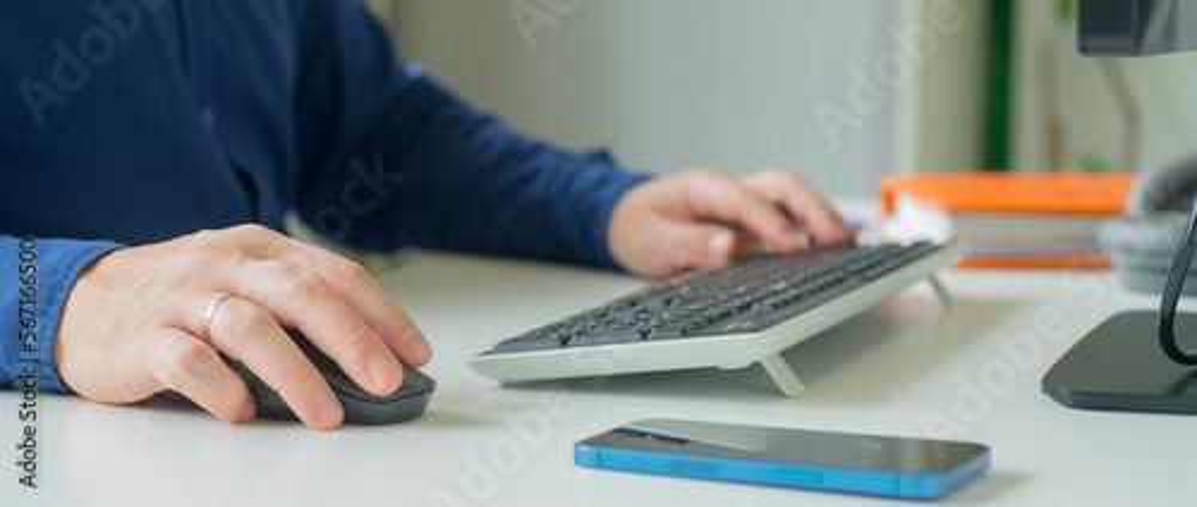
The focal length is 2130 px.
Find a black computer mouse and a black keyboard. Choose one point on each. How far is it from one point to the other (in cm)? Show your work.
Black computer mouse: pixel (345, 391), depth ≈ 81.8 cm
Black keyboard: pixel (719, 314), depth ≈ 89.3 cm
Gap across the image ≈ 15.0 cm
Depth gap = 89.3 - 81.8 = 7.5 cm
Straight-line distance = sqrt(gap across the image^2 + depth gap^2) = sqrt(15.0^2 + 7.5^2) = 16.8 cm
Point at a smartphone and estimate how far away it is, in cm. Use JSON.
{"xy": [786, 457], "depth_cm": 73.7}
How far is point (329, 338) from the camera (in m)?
0.812
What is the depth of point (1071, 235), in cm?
132.1
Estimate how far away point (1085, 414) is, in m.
0.833
